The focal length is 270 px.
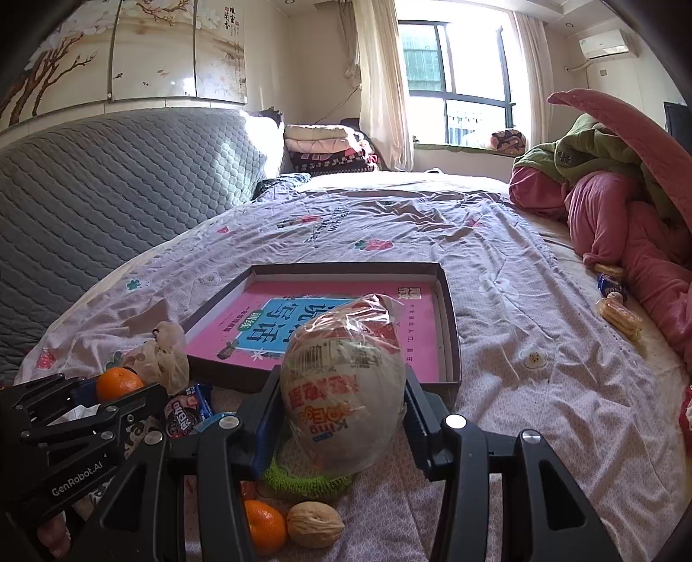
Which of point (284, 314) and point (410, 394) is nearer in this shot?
point (410, 394)

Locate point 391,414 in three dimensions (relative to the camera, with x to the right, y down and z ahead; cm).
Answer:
(1.6, 3.7, 8.2)

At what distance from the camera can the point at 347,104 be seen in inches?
85.16

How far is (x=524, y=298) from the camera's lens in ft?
1.04

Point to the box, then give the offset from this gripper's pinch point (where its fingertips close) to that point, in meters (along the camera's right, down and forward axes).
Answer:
(452,320), offset (0.104, -0.020, 0.111)

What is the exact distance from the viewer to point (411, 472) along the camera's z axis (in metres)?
0.15

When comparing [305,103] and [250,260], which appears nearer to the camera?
[250,260]

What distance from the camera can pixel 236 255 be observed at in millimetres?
530

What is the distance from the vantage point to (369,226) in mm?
608

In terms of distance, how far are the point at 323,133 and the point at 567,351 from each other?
198.8 cm

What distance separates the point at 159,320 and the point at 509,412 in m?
0.47

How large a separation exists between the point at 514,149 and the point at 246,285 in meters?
3.03

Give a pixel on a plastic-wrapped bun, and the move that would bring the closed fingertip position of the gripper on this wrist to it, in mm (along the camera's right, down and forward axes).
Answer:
(344, 385), offset (-1, -10, -48)

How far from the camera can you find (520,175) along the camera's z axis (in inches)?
28.65

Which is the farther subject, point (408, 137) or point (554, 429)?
point (408, 137)

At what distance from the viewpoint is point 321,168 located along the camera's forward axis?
5.929ft

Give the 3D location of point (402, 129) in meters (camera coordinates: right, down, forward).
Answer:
(0.573, -1.697, 2.148)

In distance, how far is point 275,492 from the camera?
0.14 metres

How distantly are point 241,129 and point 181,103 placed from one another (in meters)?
0.41

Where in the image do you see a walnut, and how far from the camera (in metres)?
[315,524], 0.112 metres
